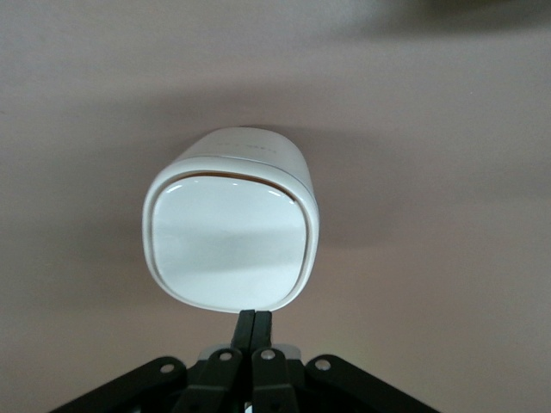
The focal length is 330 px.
The width across the lid near [226, 245] works out to 0.12 meters.
The camera is separated from the lid near [226, 245] by 0.25 meters.
